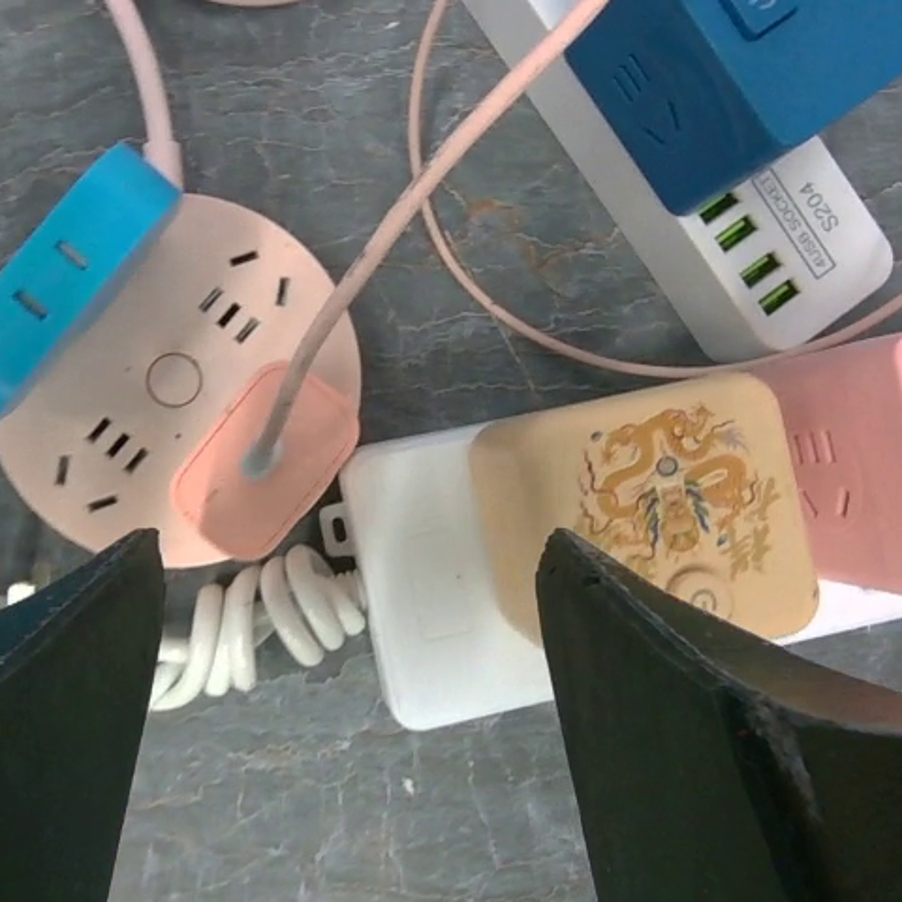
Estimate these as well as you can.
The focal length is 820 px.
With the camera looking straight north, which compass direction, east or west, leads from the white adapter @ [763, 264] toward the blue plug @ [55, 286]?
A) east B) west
B
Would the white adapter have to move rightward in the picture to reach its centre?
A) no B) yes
A
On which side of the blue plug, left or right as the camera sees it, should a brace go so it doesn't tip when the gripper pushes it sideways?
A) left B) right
A
